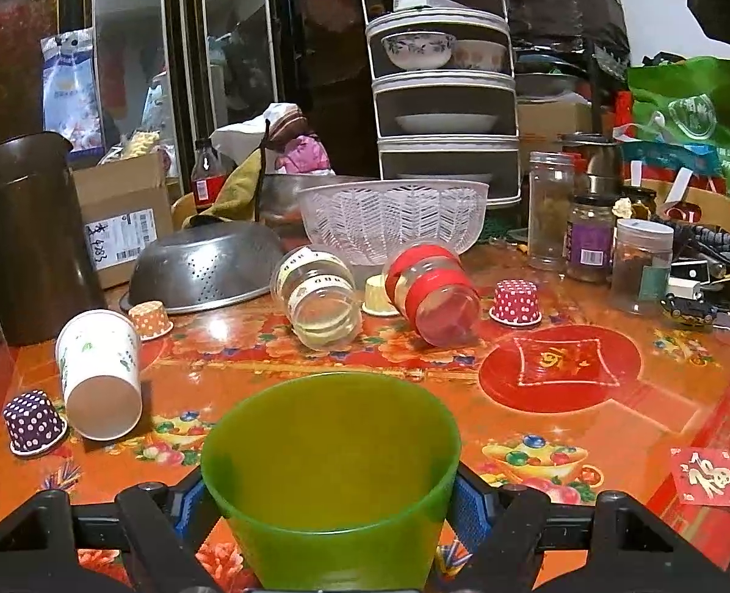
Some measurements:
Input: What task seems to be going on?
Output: Moving a cup on a table
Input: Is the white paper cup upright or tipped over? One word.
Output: Tipped
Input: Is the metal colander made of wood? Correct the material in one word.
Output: Metal
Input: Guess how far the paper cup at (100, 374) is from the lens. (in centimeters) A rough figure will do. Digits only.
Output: 24
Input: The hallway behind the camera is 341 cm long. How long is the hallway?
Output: 341 cm
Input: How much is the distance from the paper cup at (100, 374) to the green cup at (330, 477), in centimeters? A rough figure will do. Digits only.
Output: 18
